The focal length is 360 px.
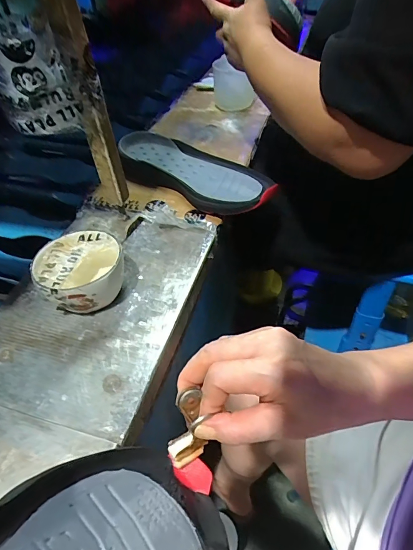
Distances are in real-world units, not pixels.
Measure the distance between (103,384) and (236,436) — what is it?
20.4 centimetres

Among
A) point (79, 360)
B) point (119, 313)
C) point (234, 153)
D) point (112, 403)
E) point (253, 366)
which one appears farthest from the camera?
point (234, 153)

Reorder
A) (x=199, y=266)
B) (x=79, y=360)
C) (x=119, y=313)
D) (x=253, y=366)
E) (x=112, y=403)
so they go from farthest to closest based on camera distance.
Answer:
(x=199, y=266) > (x=119, y=313) > (x=79, y=360) > (x=112, y=403) > (x=253, y=366)

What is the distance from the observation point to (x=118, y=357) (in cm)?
40.4

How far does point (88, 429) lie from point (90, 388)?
43mm

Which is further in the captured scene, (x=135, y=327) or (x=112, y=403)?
(x=135, y=327)

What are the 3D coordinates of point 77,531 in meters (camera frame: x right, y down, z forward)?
(-0.062, 0.122, 0.169)

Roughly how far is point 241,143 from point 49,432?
0.612 m

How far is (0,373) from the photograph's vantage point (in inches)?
15.78

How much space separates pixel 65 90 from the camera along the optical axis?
40.9cm

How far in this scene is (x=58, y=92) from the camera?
40.7 centimetres

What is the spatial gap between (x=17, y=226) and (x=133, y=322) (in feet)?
1.393

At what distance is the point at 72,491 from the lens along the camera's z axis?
0.190 metres

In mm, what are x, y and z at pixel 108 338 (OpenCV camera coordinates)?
(-116, 76, 422)

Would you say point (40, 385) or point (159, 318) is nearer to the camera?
point (40, 385)

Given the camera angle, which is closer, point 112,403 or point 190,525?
point 190,525

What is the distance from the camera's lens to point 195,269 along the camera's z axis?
0.491m

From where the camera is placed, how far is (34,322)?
45.1 centimetres

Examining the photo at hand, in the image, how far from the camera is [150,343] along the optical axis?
414 millimetres

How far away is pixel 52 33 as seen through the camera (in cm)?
37.6

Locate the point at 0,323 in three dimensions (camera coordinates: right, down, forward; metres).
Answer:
(-0.262, 0.062, 0.453)

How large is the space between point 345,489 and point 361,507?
0.077 feet

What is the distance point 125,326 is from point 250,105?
0.637 m
